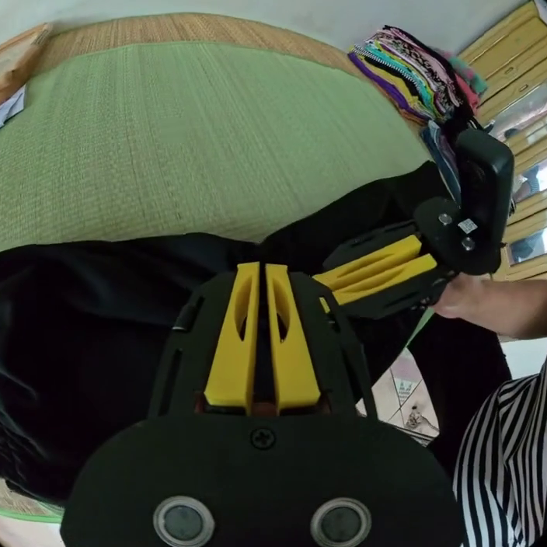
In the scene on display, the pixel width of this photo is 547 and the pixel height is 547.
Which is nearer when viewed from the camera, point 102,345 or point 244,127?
point 102,345

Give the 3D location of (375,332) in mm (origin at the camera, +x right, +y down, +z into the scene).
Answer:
(142, 81, 279)

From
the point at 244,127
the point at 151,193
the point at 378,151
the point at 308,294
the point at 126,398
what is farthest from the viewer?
the point at 378,151

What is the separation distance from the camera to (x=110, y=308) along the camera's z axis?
0.165 m

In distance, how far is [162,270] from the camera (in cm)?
19.5

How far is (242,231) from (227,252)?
4.3 cm

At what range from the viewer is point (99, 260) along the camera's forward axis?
0.168 meters

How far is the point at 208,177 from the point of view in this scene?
250 mm

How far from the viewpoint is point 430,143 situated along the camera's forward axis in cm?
63.3

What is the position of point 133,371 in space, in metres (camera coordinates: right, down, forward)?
(-0.126, 0.088, 0.162)

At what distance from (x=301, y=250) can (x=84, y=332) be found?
250mm

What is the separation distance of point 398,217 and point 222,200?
0.322 metres

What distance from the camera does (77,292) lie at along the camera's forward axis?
0.503 feet

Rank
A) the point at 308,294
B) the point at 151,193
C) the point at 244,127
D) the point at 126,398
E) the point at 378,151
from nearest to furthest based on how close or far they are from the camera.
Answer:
the point at 308,294 → the point at 126,398 → the point at 151,193 → the point at 244,127 → the point at 378,151

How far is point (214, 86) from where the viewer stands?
0.967 feet

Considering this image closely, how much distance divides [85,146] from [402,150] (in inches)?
28.42

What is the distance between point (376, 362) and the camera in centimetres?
27.1

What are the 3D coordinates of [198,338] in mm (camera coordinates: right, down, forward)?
(-28, 25, 78)

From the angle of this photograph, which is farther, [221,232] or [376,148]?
[376,148]

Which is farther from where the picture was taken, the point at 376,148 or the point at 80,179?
the point at 376,148

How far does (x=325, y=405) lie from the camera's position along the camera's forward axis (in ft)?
0.203

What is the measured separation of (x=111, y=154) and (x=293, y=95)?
1.222 ft

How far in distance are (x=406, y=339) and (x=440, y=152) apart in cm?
76.3
